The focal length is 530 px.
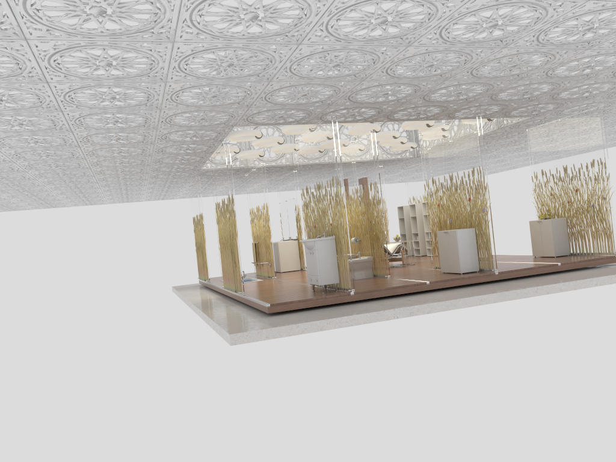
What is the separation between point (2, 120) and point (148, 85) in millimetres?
2330

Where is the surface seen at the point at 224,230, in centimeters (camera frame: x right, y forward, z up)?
(-154, 986, 2)

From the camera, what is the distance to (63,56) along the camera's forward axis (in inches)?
199

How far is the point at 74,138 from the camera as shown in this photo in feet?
27.7

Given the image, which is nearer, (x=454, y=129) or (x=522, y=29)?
(x=522, y=29)

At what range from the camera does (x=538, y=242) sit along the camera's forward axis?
1046 centimetres

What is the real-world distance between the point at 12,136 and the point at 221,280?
6502 millimetres

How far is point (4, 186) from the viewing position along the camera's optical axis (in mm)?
12692

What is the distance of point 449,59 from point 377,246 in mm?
3950

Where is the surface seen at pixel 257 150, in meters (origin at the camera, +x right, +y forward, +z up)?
(-1.23, 13.11, 1.99)

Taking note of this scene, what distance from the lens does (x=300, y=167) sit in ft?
30.4

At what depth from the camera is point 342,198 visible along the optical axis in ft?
25.3

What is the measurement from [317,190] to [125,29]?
4.45 m

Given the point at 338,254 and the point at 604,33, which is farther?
the point at 338,254

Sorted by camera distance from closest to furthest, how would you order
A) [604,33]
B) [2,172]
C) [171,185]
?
[604,33] → [2,172] → [171,185]

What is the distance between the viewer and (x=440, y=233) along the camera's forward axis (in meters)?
9.18

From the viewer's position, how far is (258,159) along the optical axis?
45.6ft

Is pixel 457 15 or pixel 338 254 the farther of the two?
pixel 338 254

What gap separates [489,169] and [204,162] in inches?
525

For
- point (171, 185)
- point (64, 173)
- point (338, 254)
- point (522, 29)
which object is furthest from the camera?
point (171, 185)

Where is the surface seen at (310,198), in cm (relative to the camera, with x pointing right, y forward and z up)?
(5, 891, 54)

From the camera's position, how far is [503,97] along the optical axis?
865 centimetres

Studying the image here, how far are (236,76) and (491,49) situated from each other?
9.70ft
